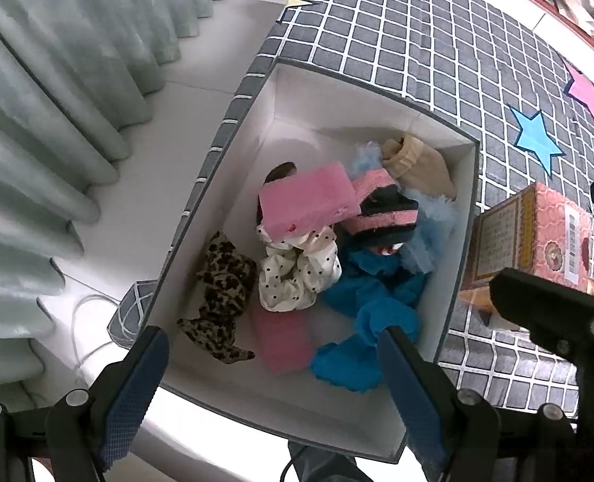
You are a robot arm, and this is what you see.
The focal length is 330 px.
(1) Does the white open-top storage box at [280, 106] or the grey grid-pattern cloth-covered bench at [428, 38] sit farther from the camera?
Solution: That would be the grey grid-pattern cloth-covered bench.
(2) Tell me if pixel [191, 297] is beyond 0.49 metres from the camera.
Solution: no
